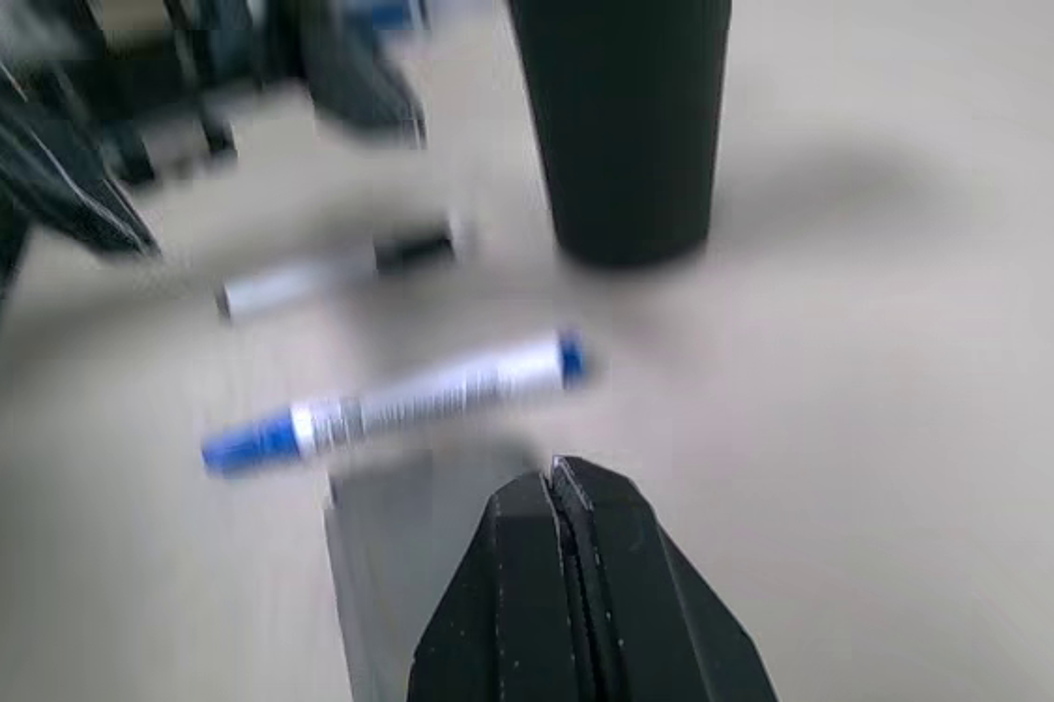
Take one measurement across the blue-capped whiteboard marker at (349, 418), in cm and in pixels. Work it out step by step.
Real size ≈ 12.3 cm
Edges: (205, 457), (585, 356)
Apparent size = √((585 - 205)² + (457 - 356)²) = 393 px
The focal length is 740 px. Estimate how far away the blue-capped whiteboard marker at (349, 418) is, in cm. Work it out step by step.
Depth = focal length · real size / apparent size = 740 · 12.3 / 393 = 23.2 cm
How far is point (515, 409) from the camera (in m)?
0.228
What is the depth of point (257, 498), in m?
0.223
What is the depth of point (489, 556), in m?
0.075
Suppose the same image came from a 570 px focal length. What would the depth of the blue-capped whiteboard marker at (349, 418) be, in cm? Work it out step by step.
Depth = focal length · real size / apparent size = 570 · 12.3 / 393 = 17.8 cm
